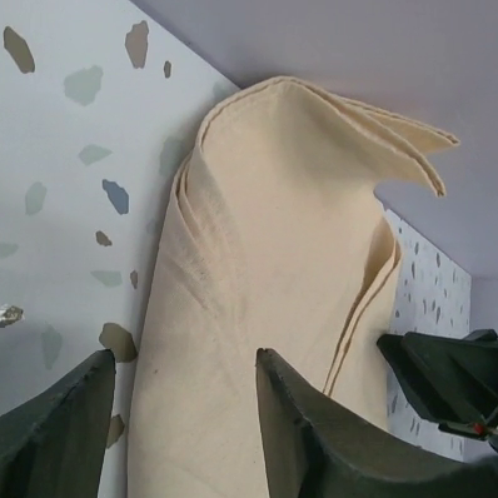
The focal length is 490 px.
### How big is the sideways gap from the hand to the tan cloth seen at 278,257, and which way? Roughly is fine. Tell me briefly.
I'd say 5 cm right.

### How far does the TCP still need to travel forward to reach the level of the tan cloth seen at 278,257? Roughly is fine. Tell me briefly.
Looks like 11 cm.

